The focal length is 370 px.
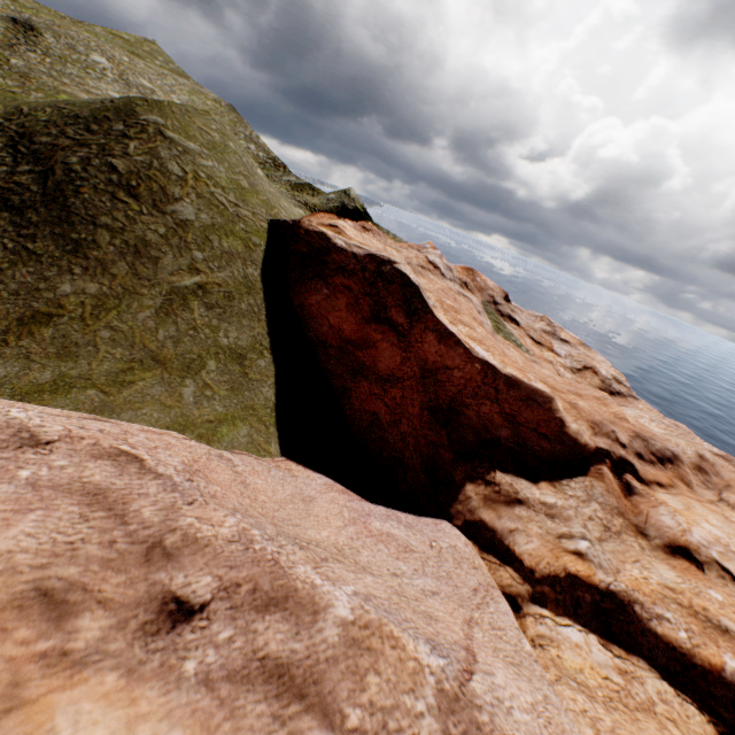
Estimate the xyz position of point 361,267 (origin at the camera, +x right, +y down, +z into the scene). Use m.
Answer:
(-0.39, -6.14, 22.47)

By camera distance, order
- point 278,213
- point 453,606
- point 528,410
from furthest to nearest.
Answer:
point 278,213
point 528,410
point 453,606

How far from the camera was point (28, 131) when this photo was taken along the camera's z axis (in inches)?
792

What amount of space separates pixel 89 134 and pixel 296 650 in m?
26.8

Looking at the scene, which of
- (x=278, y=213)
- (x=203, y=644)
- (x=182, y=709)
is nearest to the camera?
(x=182, y=709)

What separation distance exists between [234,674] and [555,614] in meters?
14.3

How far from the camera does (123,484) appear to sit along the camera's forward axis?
1134cm

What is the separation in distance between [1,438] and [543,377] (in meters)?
30.8

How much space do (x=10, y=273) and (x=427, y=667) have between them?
69.6ft

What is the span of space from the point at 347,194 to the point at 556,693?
1785 inches

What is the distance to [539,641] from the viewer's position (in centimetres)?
1533

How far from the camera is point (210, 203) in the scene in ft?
71.2

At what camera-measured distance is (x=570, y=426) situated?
22.5m

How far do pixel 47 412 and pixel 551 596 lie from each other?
21842 millimetres

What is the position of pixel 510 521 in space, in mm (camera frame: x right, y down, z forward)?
(7271, 7855, 18688)

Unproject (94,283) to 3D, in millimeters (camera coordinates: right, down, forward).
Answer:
(-12339, -3819, 16625)

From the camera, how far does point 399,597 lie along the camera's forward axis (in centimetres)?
1173

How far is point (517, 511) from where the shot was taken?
19.0 meters

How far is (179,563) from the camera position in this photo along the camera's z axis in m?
10.2

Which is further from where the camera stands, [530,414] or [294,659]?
[530,414]

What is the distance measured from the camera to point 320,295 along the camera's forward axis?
893 inches

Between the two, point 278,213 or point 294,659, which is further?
point 278,213

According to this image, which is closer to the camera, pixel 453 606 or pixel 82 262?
pixel 453 606
